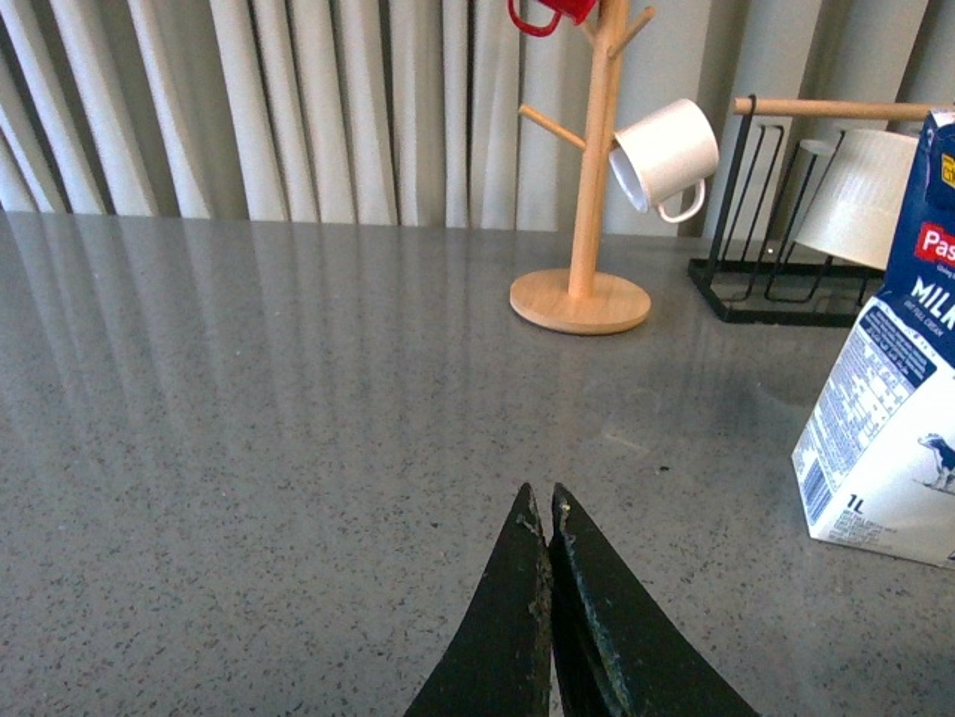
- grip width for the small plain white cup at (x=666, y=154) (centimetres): 8.7
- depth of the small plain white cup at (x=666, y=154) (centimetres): 46.3
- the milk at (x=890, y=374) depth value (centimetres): 27.3
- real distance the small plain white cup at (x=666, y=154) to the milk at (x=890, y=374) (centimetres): 25.8
